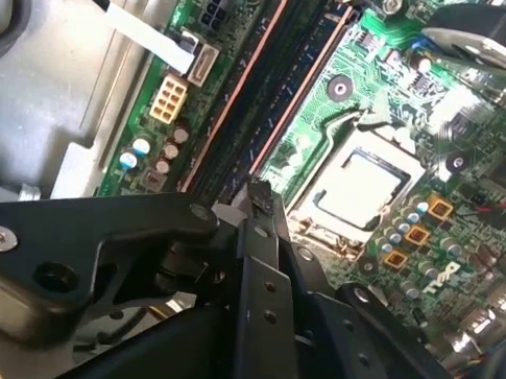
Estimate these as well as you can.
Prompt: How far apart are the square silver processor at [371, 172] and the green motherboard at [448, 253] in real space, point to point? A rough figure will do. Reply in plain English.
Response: I'd say 0.08 m.

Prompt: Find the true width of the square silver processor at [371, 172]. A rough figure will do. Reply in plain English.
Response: Something like 0.06 m.

